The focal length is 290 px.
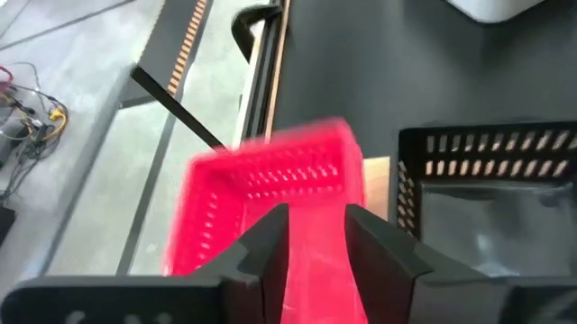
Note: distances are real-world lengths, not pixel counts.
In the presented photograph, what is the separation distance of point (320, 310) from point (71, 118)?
2.731 metres

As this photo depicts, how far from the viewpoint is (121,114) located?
6.637ft

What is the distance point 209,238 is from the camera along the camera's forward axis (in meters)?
0.208

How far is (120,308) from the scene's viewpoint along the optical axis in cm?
3.5

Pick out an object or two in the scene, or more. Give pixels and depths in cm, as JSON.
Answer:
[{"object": "red basket", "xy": [270, 180], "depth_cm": 20.8}]

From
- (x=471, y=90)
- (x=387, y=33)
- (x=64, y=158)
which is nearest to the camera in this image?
(x=471, y=90)

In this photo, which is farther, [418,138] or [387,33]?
[387,33]

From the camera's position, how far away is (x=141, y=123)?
188.4 cm

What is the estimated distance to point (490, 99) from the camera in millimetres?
262

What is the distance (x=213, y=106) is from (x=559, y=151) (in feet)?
5.448

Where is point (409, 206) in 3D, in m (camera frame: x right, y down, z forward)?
(0.074, 0.026, 0.181)

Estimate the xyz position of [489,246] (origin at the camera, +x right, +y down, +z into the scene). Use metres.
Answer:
(0.119, 0.049, 0.174)

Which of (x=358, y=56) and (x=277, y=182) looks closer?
(x=277, y=182)

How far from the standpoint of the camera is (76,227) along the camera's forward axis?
166.5 centimetres

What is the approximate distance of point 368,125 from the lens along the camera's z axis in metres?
0.297

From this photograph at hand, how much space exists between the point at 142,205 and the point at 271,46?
1424 mm

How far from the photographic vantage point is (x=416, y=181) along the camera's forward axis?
0.645 feet

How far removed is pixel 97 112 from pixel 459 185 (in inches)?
99.61
